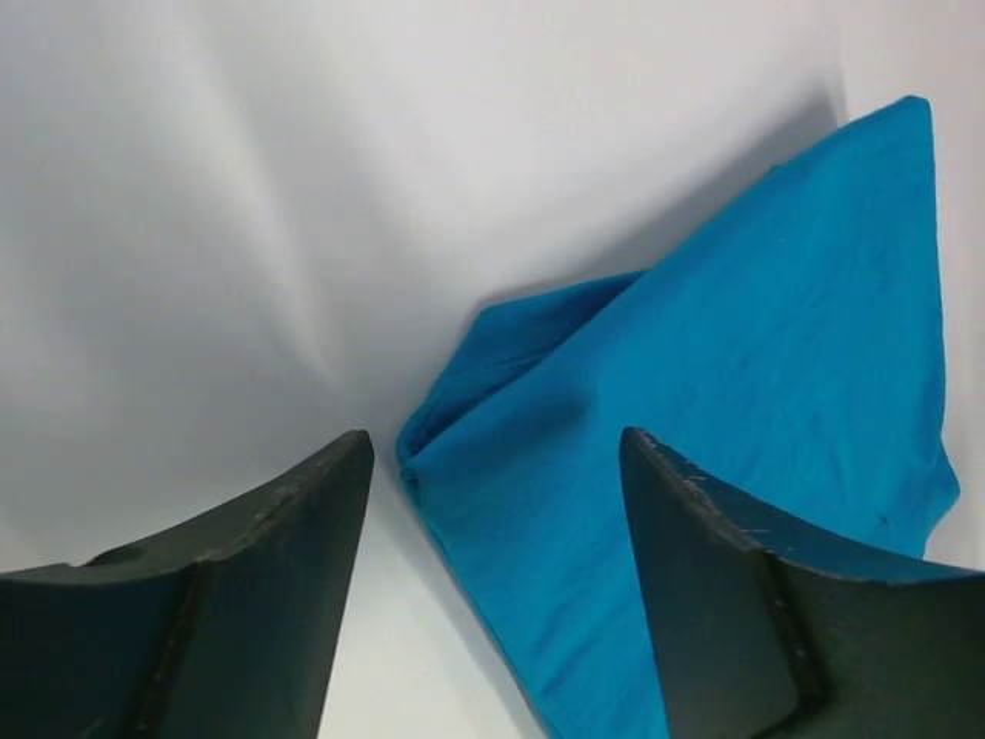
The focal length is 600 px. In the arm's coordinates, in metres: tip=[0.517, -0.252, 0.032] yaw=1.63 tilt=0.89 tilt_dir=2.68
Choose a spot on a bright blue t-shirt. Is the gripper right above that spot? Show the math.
Bright blue t-shirt: pixel (739, 385)
Spot straight below the gripper: (463, 434)
Offset right in the picture ≈ 0.106 m
Offset up in the picture ≈ 0.004 m
Picture right, in the arm's axes = (cos(yaw), sin(yaw)) = (cos(1.63), sin(1.63)) = (-0.059, 0.998)
Picture up, in the arm's axes = (-sin(yaw), cos(yaw)) = (-0.998, -0.059)
Move = offset right * picture right + offset up * picture up = 0.106 * (-0.059, 0.998) + 0.004 * (-0.998, -0.059) = (-0.010, 0.106) m
Goal = tip + move = (0.517, -0.252) + (-0.010, 0.106) = (0.507, -0.146) m
Distance to move = sqrt((-0.010)^2 + 0.106^2) = 0.106 m
Lined up (within 0.02 m)? 0.106 >= 0.02, so no
